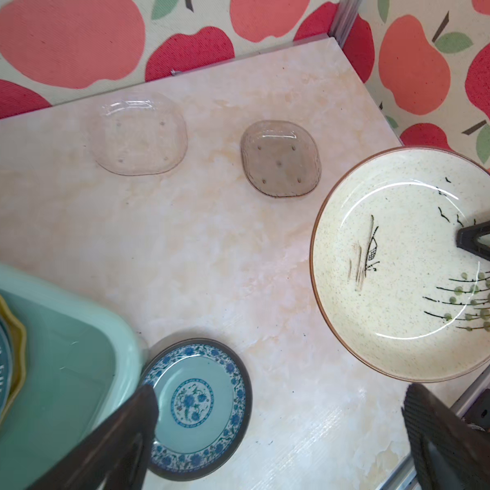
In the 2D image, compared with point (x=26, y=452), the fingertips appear higher.
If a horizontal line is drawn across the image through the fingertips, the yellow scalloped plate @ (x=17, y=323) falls above it.
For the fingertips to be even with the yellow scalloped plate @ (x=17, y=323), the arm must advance 0.190m.
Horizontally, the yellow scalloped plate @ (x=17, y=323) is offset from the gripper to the left.
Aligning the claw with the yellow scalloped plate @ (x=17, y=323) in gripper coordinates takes 0.310m left and 0.140m down.
